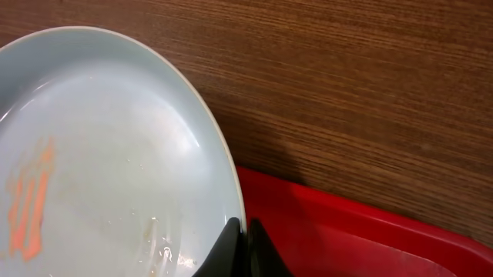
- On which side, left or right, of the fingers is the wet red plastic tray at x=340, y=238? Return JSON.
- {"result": "right"}
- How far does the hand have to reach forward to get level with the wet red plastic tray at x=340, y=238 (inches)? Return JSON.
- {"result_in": 0.7}
